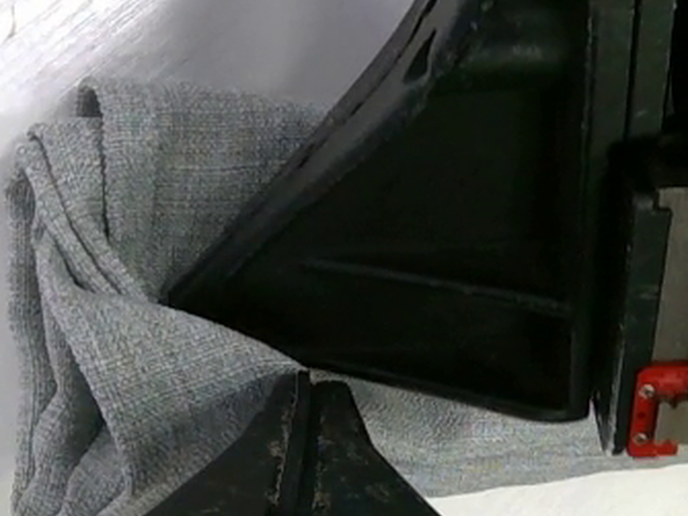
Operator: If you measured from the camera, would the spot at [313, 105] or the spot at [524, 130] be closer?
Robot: The spot at [524, 130] is in front.
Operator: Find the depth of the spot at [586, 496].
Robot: Estimated at 0.245 m.
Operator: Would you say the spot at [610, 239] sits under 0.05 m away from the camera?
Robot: nope
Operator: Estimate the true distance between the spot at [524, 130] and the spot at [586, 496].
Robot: Somewhere around 0.168 m.
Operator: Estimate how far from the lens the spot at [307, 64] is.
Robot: 0.184 m.
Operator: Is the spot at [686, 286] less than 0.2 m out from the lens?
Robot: yep
